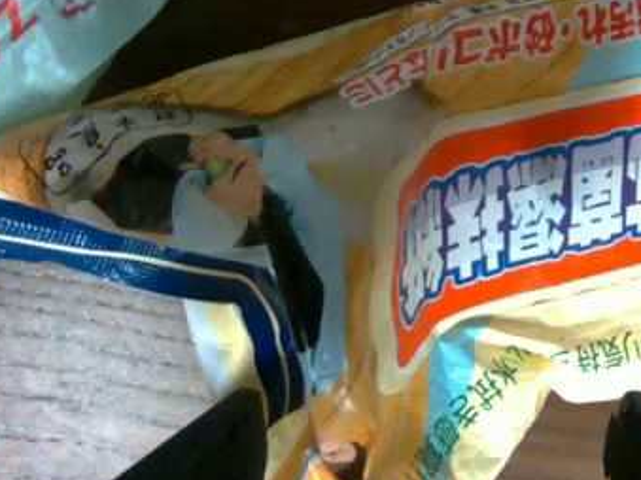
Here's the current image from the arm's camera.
1. How far apart, point to point, are the surface at column 165, row 433 and the surface at column 331, row 95?
(A) 36.0 cm
(B) 19.4 cm
(C) 5.6 cm
(D) 10.5 cm
D
2. How far into the scene is the surface at column 486, row 394, counting from the camera?
(A) 6.0 cm
(B) 12.1 cm
B
3. Range to the surface at column 331, row 95?
(A) 29.3 cm
(B) 11.2 cm
(C) 18.1 cm
B
